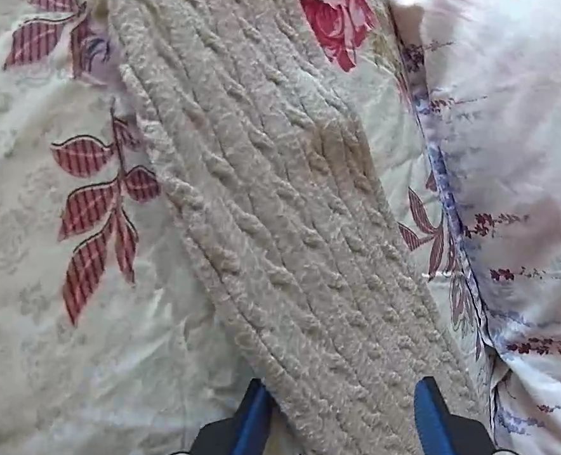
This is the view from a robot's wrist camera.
### Determine the additional camera distance of the spot at pixel (376, 368) over the spot at pixel (77, 205). (in inches) Digits only.
2.6

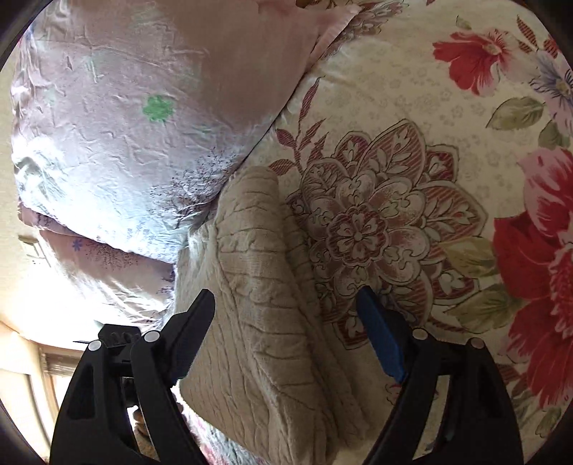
### Determine the additional camera distance of the spot at pixel (333, 377) over the spot at pixel (463, 226). (in inches) Digits only.
1.3

